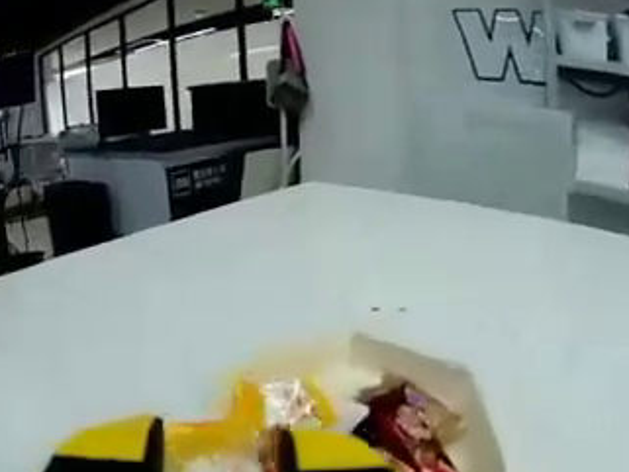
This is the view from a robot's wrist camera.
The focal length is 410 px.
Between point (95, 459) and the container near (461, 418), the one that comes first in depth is point (95, 459).
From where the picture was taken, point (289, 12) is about 3.21 metres away.
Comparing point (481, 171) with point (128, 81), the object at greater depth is point (128, 81).
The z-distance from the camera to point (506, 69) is 2.12 metres.
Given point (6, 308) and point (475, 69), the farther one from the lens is point (475, 69).
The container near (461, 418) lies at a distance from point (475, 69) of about 2.41 metres.
